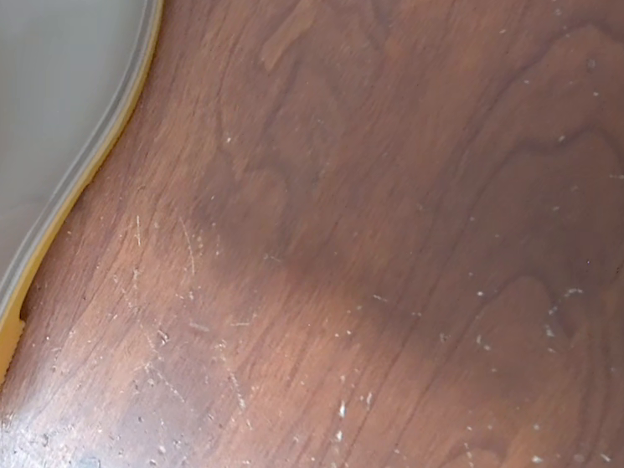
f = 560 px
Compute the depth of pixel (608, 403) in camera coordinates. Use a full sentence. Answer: From where the picture was taken, pixel (608, 403) is about 0.211 m away.
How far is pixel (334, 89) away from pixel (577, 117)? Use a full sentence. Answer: A string stretched from pixel (334, 89) to pixel (577, 117) would measure 0.070 m.
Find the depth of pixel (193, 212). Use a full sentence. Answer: The picture puts pixel (193, 212) at a depth of 0.201 m.
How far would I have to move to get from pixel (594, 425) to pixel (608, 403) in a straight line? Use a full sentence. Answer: Between pixel (594, 425) and pixel (608, 403), the distance is 0.007 m.
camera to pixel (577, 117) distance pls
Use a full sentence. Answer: The distance from the camera to pixel (577, 117) is 0.214 m.
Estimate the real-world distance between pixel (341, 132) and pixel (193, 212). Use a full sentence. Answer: Taking depth into account, pixel (341, 132) and pixel (193, 212) are 0.055 m apart.
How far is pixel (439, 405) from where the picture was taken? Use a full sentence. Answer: The camera sees pixel (439, 405) at a depth of 0.207 m.
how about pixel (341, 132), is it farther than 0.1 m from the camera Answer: Yes.
